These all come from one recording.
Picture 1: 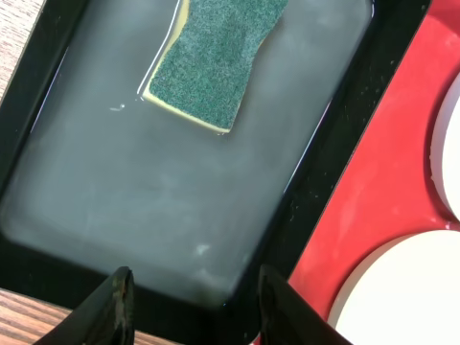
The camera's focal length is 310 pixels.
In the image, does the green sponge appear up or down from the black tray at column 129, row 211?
up
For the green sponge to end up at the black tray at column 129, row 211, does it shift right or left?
left
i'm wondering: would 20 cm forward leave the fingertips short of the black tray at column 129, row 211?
no
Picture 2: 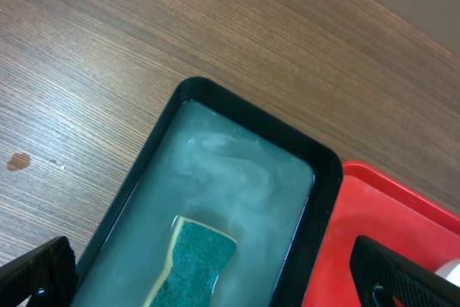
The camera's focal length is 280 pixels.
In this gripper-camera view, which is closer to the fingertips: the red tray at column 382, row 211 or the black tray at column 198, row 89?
the black tray
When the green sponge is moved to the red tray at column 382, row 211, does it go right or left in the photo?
right
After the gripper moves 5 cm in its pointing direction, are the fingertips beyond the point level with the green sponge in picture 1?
no
